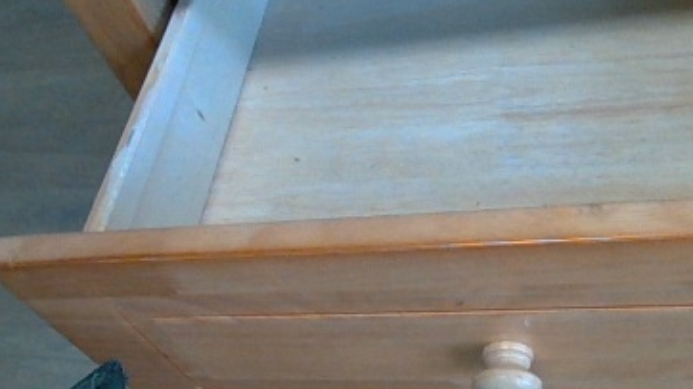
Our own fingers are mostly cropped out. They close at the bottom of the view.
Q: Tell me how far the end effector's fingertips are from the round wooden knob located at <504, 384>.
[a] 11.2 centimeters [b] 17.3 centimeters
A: b
